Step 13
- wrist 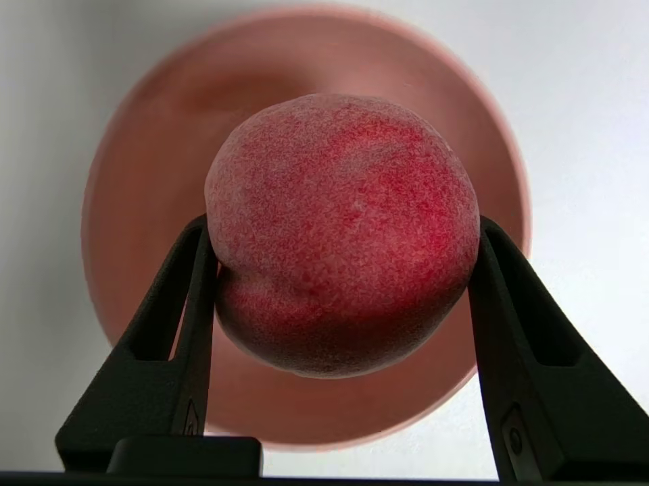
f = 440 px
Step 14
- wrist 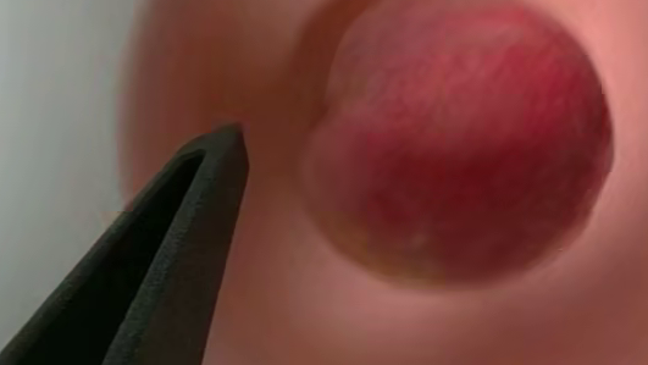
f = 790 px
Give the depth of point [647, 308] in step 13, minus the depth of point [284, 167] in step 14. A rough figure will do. 0.06 meters
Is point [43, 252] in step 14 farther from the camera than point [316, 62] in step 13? yes
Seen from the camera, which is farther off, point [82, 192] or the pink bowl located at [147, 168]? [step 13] point [82, 192]
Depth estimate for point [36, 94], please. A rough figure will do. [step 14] 0.24 meters
